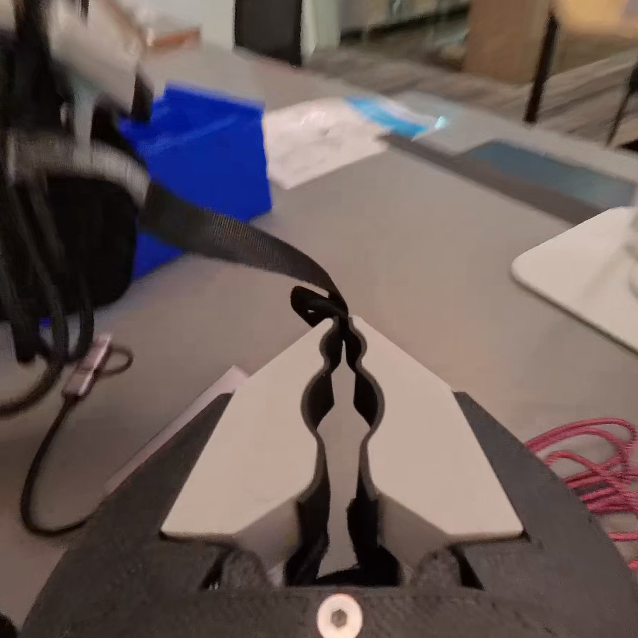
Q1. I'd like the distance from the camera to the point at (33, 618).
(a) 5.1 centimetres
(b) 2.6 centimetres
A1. (a)

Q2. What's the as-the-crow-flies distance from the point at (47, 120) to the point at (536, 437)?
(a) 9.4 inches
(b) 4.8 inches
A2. (a)

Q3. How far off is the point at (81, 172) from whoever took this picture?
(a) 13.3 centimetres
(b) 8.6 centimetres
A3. (a)

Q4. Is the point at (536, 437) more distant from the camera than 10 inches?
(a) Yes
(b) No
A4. (b)

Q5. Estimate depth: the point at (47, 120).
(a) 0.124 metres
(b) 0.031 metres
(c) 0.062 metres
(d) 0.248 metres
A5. (a)

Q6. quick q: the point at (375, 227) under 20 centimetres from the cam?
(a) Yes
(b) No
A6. (b)

